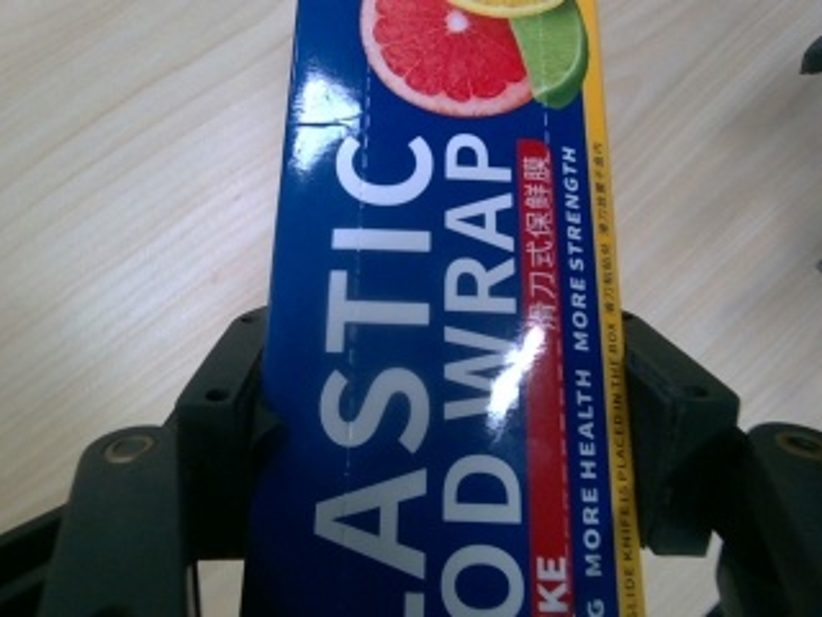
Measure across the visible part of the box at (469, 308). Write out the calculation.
Real size ≈ 5.4 cm
Opposite edges: (268, 308), (620, 308)
Apparent size = 620 - 268 = 352 px
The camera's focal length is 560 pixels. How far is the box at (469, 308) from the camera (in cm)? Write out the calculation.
Distance from the camera = focal length · real size / apparent size = 560 · 5.4 / 352 = 8.6 cm
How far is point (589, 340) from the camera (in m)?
0.084
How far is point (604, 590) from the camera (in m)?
0.075
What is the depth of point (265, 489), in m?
0.078
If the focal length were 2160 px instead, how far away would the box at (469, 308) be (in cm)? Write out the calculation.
Distance from the camera = focal length · real size / apparent size = 2160 · 5.4 / 352 = 33.1 cm
